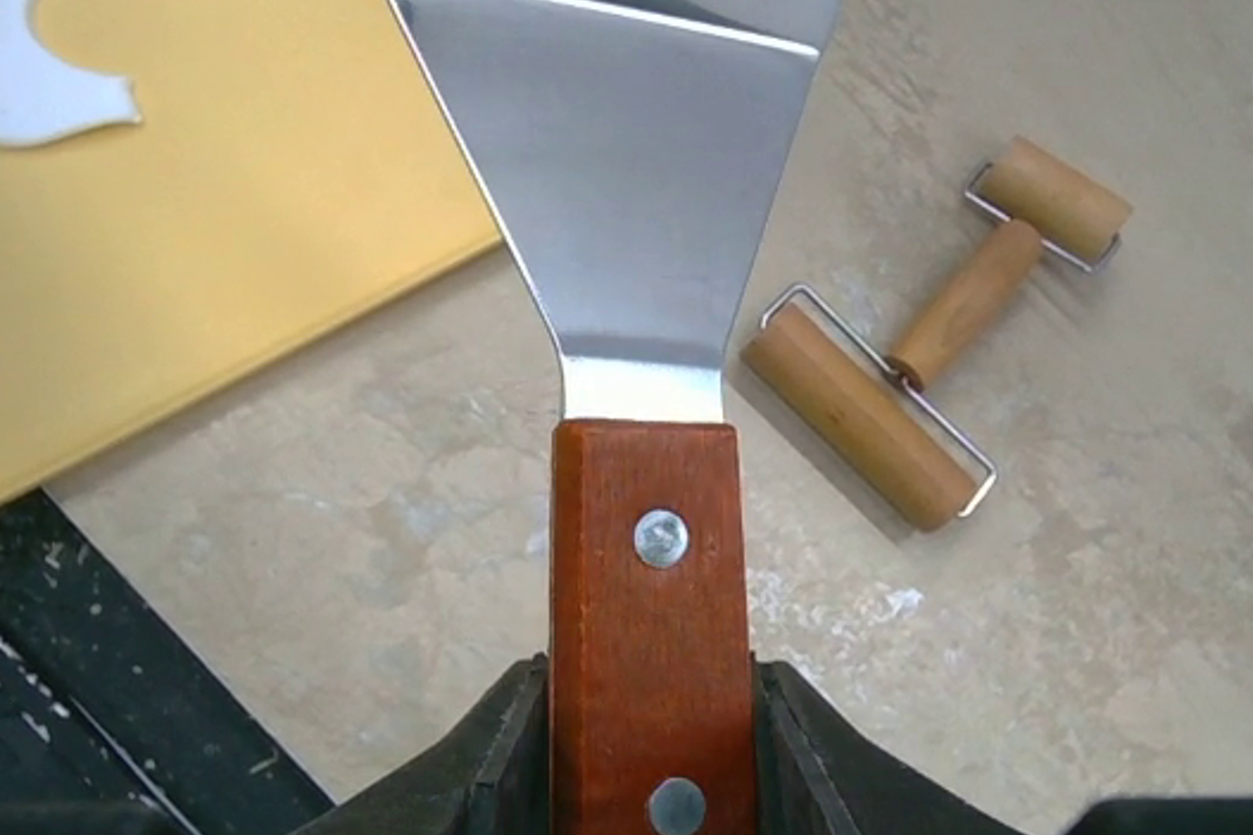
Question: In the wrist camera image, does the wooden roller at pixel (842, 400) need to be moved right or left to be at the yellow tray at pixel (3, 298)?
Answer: Left.

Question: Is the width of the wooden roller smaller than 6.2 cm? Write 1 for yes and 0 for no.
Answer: 1

